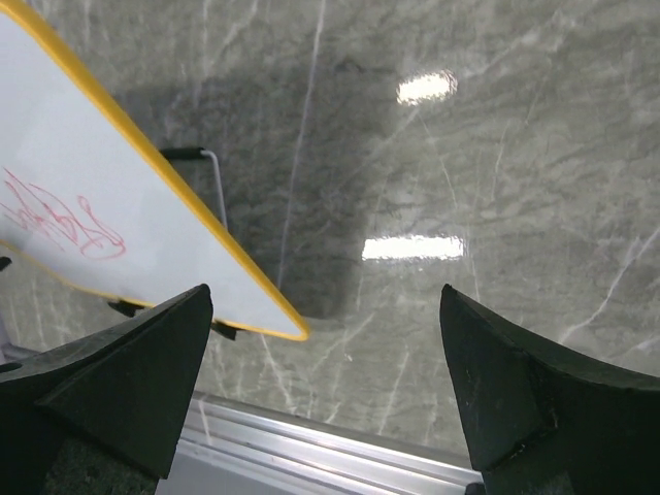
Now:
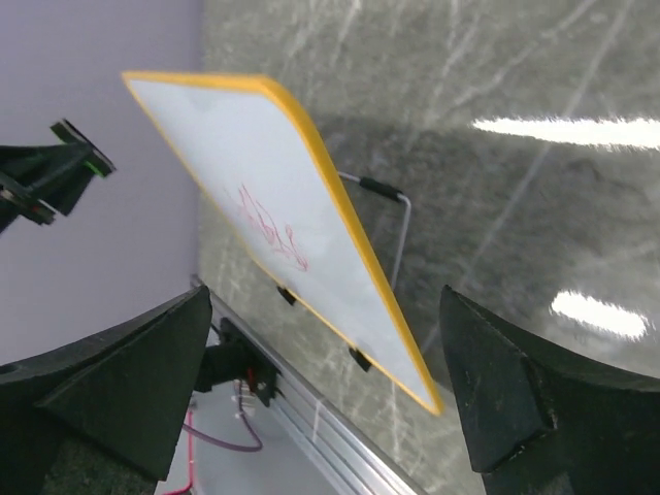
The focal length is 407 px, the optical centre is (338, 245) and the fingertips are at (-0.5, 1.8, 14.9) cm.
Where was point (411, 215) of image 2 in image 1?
[221, 167]
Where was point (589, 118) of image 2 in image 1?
[338, 20]
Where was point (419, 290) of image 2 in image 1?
[254, 237]
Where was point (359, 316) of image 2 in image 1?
[206, 277]
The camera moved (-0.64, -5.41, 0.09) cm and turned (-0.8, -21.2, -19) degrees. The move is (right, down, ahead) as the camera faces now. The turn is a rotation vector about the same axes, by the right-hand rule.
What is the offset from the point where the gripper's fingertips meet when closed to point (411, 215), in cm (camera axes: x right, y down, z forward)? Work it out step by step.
In image 1: (221, 167)
Lens distortion: small
Corrected for the turn = (221, 167) rotated by (0.8, 21.2, 19) degrees = (404, 155)
Disparity in y = 155 - 215 = -60 px
Pixels from centre = 155 - 245 = -90 px
Depth = (focal length × move down - pixels from centre × move ahead) / disparity = (407 × (-5.41) - (-90) × 0.09) / (-60) = (-2201.87 - (-8.1)) / (-60) = -2193.77 / (-60) = 36.6 cm
Right of the camera = (x - centre x) × depth / focal length = (411 - 338) × 36.6 / 407 = 6.6 cm
Down from the camera = (y - centre y) × depth / focal length = (215 - 245) × 36.6 / 407 = -2.7 cm
Offset = (right, down, depth) - fingertips = (6.6, -2.7, 36.6) - (-0.5, 1.8, 14.9) = (7.1, -4.5, 21.7) cm
Between the fingers? no
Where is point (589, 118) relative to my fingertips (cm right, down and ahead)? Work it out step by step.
In image 1: (338, 20)
Lens distortion: small
Corrected for the turn = (338, 20) rotated by (0.8, 21.2, 19) degrees = (581, 28)
Disparity in y = 28 - 118 = -90 px
Pixels from centre = 28 - 245 = -217 px
Depth = (focal length × move down - pixels from centre × move ahead) / disparity = (407 × (-5.41) - (-217) × 0.09) / (-90) = (-2201.87 - (-19.53)) / (-90) = -2182.34 / (-90) = 24.2 cm
Right of the camera ≈ 15.1 cm
Down from the camera ≈ -7.7 cm
Offset = (right, down, depth) - fingertips = (15.1, -7.7, 24.2) - (-0.5, 1.8, 14.9) = (15.6, -9.5, 9.3) cm
Between the fingers? no
